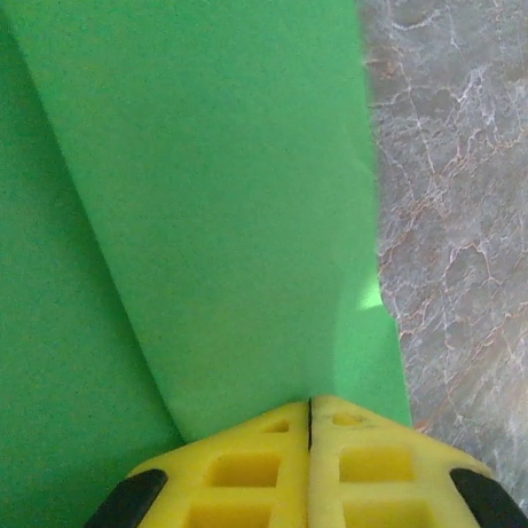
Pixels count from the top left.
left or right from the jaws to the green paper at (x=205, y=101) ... Left
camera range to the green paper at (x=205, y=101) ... 2.8 inches
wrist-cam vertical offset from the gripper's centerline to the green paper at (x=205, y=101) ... Up 2.5 inches
